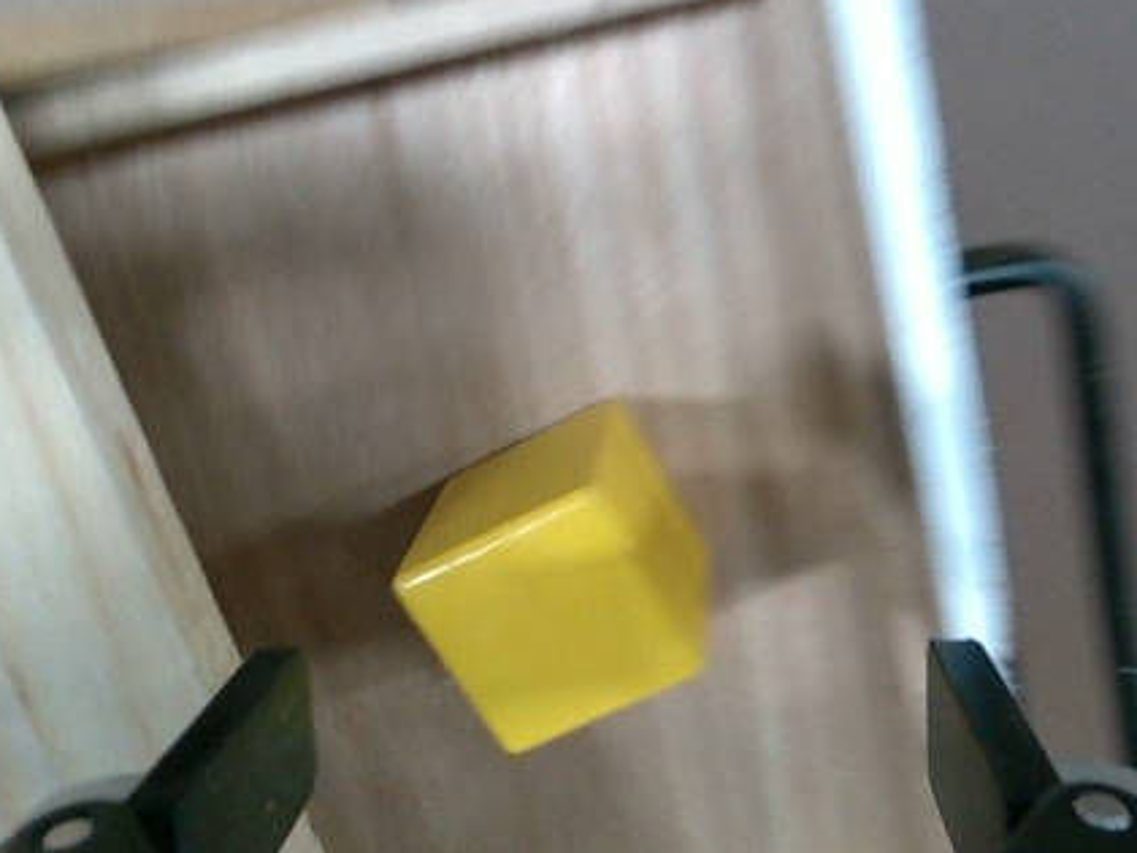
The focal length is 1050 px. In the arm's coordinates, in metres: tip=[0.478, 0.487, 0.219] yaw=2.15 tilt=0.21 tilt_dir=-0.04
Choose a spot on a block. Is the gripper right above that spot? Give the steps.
Block: pixel (556, 575)
Going straight down, the gripper lands at: (691, 400)
Error right in the image: about -0.021 m
Error up in the image: about -0.012 m
Image right, in the arm's axes = (cos(yaw), sin(yaw)) = (cos(2.15), sin(2.15)) = (-0.547, 0.837)
Image up, in the arm's axes = (-sin(yaw), cos(yaw)) = (-0.837, -0.547)
Move = error right * image right + error up * image up = -0.021 * (-0.547, 0.837) + (-0.012) * (-0.837, -0.547) = (0.022, -0.011) m
New position = tip + move = (0.478, 0.487) + (0.022, -0.011) = (0.500, 0.476) m
Length of the move = sqrt(0.022^2 + (-0.011)^2) = 0.025 m
Lined up (within 0.02 m)? 0.025 >= 0.02, so no
